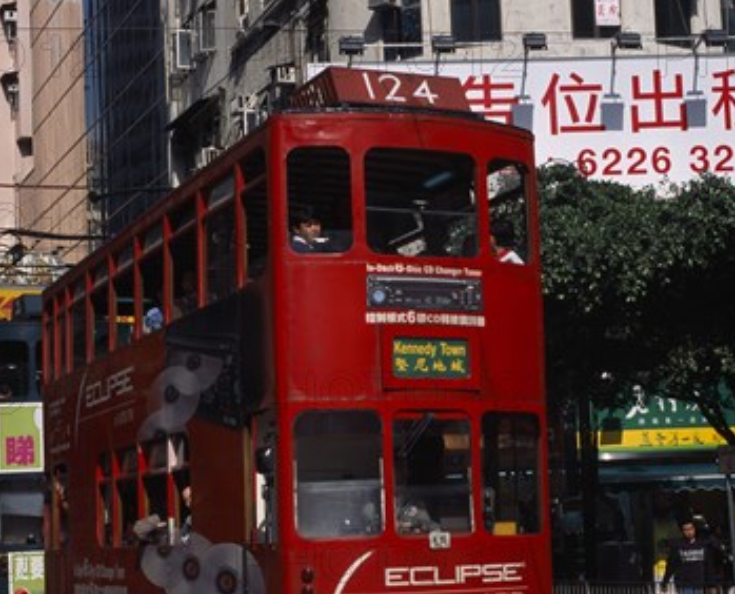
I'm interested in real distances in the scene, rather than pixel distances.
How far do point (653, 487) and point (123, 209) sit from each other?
2021 centimetres

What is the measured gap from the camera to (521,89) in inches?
1182

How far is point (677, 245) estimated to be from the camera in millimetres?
22733

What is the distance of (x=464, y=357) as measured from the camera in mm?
11514

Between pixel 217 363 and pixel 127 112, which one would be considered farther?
pixel 127 112

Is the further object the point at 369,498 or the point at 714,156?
the point at 714,156

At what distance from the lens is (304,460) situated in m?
11.1

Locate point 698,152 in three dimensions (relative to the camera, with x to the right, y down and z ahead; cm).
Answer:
(579, -253, 2950)

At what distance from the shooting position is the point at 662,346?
79.2 ft

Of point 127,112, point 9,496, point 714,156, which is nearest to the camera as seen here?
point 9,496

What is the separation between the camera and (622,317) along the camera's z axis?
23.7 meters

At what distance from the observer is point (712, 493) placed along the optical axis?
3170 centimetres

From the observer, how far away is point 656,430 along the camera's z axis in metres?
37.1

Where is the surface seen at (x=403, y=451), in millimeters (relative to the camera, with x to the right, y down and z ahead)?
(239, 1035, 11263)

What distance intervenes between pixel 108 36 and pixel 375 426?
4338 cm

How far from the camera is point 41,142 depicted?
6477 centimetres

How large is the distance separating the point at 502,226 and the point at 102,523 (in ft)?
17.2

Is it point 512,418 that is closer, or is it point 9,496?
point 512,418

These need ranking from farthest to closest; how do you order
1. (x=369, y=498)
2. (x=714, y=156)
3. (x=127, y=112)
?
(x=127, y=112) → (x=714, y=156) → (x=369, y=498)

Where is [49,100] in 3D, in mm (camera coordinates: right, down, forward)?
(-11692, -7232, 63173)

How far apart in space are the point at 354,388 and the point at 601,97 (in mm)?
19493

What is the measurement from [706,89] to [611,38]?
3.42m

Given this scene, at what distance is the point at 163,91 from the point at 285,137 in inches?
1384
